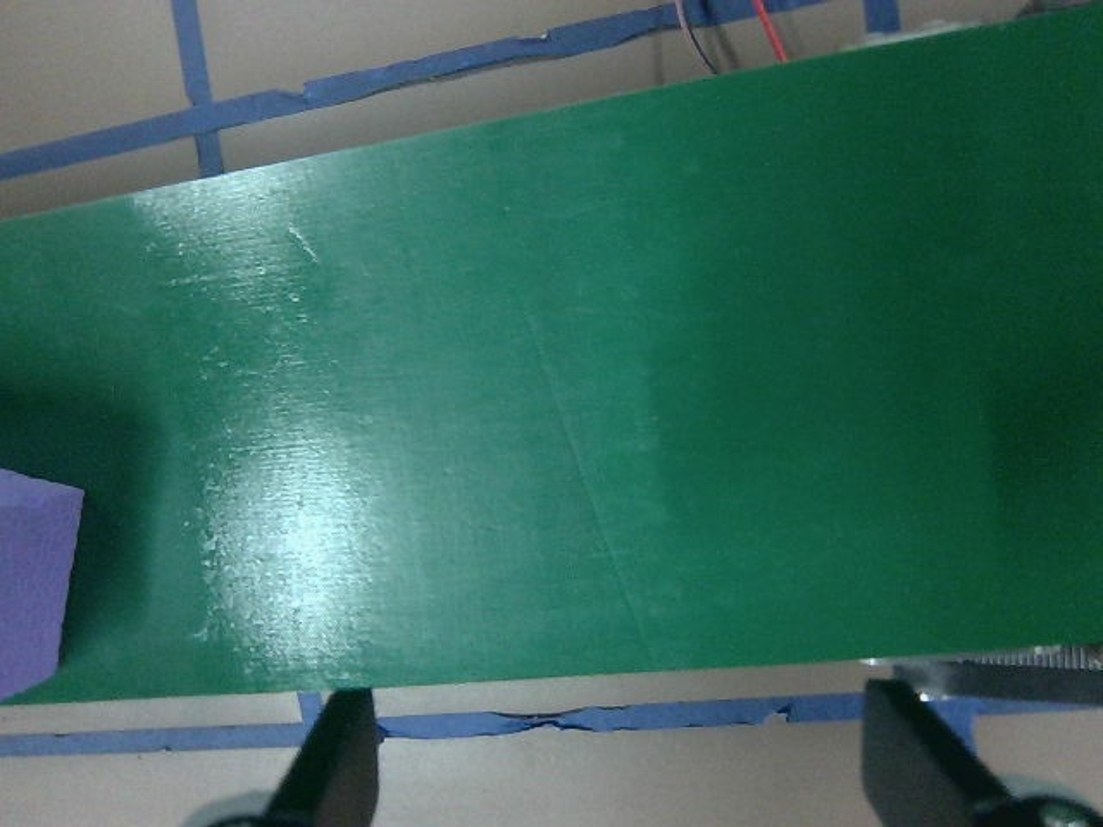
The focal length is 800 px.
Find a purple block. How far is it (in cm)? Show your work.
Pixel: (40, 512)
Endpoints: (41, 481), (41, 681)
Span in pixels = 681 - 481 = 200 px
True span: about 6.2 cm
Distance from the camera = focal length * true span / span in pixels = 800 * 6.2 / 200 = 24.8 cm
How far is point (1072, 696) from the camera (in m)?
0.215
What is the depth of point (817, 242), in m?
0.196
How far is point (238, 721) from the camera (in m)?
0.325
